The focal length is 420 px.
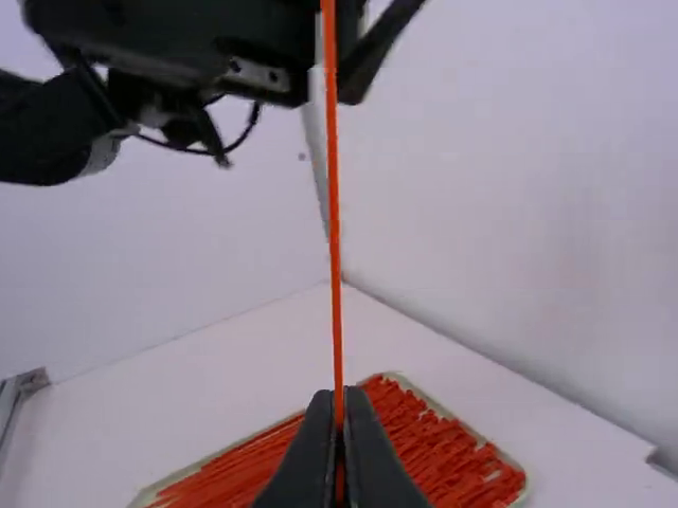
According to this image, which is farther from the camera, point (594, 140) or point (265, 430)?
point (265, 430)

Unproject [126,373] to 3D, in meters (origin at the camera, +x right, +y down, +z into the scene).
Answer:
(-0.397, 0.212, 0.767)

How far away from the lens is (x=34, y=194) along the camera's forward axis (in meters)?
0.699

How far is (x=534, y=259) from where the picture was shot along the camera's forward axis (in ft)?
1.752

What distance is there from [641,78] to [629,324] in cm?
25.0

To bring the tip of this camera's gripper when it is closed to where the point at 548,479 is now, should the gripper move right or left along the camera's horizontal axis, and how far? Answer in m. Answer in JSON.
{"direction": "right", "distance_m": 0.212}

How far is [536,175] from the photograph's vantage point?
0.496 metres

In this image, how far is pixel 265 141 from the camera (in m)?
0.877

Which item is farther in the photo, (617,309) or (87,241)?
(87,241)

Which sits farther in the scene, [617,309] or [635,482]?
[617,309]

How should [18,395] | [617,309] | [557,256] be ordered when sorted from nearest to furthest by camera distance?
[617,309], [557,256], [18,395]

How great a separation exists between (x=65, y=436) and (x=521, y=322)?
692 millimetres

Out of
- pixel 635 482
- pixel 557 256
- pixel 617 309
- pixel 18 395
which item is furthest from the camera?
pixel 18 395

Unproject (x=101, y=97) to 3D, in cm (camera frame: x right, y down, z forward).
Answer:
(-13.3, -9.0, 22.9)

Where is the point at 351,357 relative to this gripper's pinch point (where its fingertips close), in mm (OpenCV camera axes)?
(17, 129, 598)

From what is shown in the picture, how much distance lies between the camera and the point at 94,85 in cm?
22.8

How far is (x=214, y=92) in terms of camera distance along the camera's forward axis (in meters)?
0.202

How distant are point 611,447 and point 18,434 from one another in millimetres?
822

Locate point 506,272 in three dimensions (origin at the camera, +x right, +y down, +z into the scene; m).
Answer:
(0.233, 0.019, 0.579)

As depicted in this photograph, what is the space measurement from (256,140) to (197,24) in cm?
72.0

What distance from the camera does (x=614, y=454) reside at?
436 millimetres

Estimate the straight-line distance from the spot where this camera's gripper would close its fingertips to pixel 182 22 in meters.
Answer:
0.164

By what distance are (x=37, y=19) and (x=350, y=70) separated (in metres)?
0.117

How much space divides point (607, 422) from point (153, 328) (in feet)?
2.564

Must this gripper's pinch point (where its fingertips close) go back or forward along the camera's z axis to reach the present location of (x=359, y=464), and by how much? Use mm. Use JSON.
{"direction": "back", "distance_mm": 34}

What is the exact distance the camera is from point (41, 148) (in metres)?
0.225

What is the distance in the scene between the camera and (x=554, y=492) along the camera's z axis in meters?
0.407
